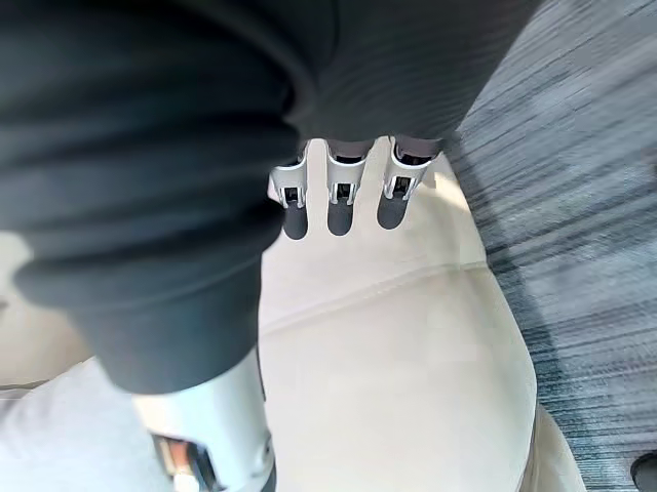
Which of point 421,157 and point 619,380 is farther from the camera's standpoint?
point 619,380

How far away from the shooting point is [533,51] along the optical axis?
480mm

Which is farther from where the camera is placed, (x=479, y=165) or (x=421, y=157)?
(x=479, y=165)

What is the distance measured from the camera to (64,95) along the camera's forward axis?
3.8 centimetres

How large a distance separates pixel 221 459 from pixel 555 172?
57.9cm

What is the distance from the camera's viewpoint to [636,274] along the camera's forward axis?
424 millimetres

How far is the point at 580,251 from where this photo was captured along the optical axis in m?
0.460

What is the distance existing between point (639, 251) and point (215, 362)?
58.1 cm

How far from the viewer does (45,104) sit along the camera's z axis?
0.038 m

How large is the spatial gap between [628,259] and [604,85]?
25.0 cm

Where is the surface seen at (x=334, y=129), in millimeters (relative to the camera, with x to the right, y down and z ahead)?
(3, -32, 76)

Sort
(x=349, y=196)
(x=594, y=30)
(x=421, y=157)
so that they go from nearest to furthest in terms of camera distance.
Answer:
(x=421, y=157), (x=349, y=196), (x=594, y=30)

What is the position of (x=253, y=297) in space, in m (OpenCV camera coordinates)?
(-0.016, 0.009, 0.071)

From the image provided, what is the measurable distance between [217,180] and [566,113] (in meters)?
0.596

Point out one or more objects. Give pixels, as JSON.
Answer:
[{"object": "grey cushion", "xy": [62, 440]}]

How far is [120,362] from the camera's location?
6.5 cm

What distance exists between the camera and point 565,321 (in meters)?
0.473

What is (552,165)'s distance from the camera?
1.554ft
